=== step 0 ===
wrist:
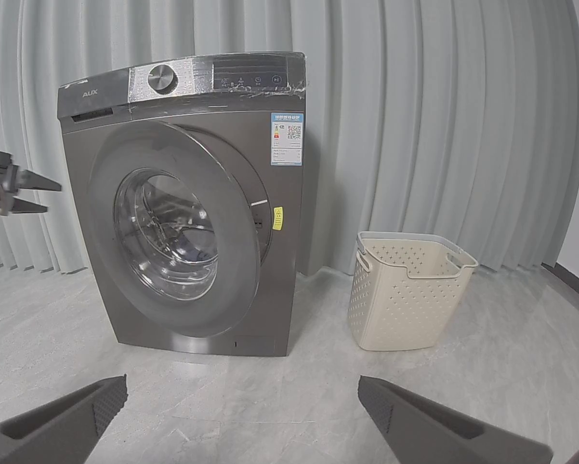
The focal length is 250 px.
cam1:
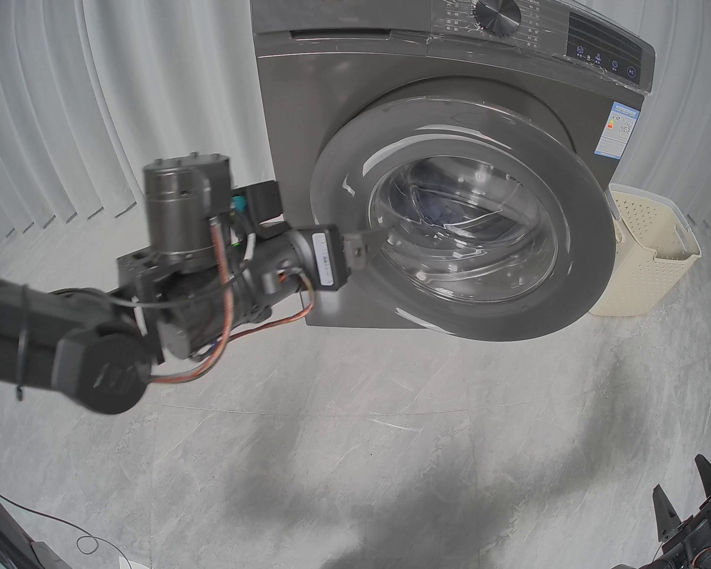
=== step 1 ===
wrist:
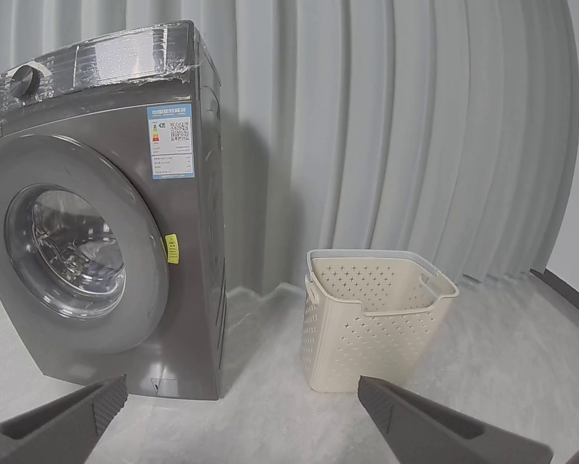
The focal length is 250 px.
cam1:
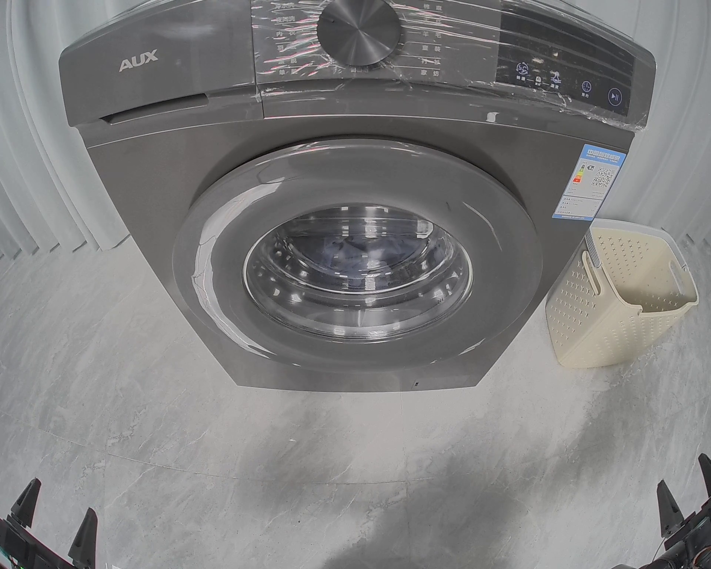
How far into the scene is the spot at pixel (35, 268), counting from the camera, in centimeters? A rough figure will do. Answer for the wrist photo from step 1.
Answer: 39 centimetres.
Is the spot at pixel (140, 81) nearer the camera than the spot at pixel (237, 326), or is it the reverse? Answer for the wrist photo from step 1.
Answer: The spot at pixel (140, 81).
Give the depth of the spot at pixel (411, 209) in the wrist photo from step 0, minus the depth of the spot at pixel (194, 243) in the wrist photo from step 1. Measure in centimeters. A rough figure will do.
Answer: 84 centimetres.
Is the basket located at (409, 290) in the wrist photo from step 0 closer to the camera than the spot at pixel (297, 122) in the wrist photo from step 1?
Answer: Yep.
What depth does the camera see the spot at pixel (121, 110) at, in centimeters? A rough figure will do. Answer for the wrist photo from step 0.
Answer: 45 centimetres.
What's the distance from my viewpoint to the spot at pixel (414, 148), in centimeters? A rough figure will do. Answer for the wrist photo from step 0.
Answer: 112 centimetres.
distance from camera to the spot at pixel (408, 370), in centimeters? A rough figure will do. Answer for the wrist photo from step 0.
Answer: 75 centimetres.
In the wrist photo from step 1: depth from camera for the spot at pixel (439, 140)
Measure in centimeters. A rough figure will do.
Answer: 101 centimetres.
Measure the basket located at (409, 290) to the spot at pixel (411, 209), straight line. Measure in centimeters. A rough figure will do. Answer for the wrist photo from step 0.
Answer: 63 centimetres.
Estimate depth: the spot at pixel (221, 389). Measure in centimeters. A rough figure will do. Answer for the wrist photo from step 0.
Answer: 63 centimetres.
